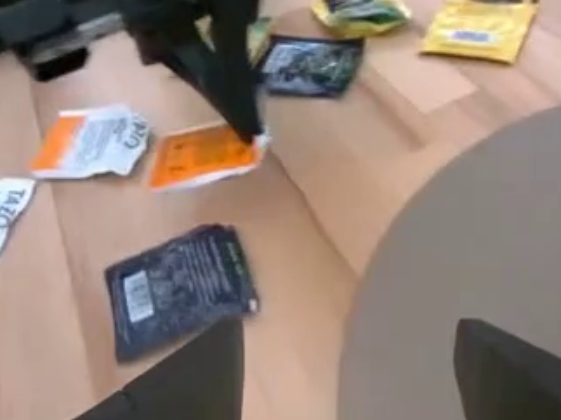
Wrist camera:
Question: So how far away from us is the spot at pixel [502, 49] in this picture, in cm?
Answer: 37.5 cm

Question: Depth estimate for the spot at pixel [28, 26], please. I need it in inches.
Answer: 10.5 in

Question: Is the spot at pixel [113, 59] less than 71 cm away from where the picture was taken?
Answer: Yes

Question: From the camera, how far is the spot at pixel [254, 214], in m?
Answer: 0.325 m

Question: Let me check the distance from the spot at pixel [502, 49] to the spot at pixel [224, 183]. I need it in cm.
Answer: 20.4 cm

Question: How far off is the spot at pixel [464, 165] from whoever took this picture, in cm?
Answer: 31.7 cm

